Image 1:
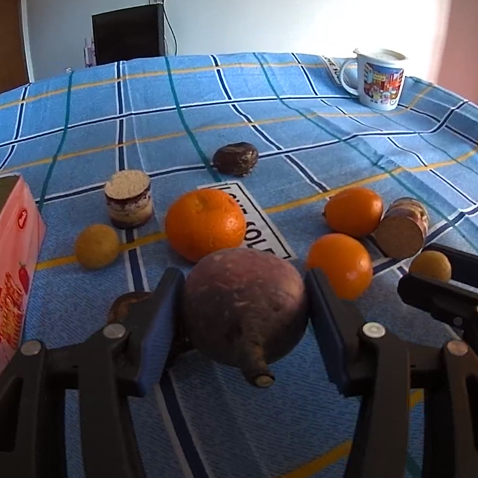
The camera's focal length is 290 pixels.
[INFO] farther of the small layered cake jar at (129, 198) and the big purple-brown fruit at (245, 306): small layered cake jar
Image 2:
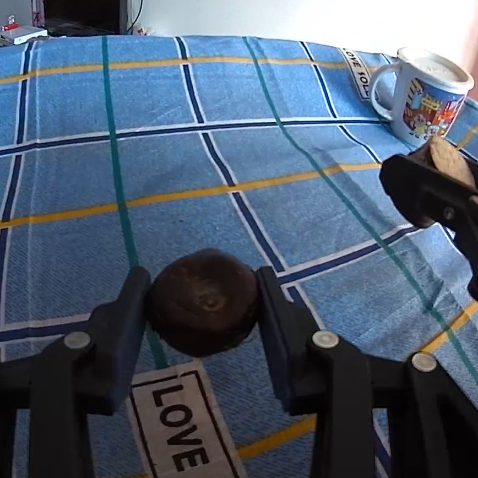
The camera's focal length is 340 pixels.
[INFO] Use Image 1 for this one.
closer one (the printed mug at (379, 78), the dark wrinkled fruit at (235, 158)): dark wrinkled fruit
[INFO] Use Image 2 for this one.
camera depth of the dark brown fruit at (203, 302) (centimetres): 10.2
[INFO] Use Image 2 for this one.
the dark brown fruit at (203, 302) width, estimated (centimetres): 3.8
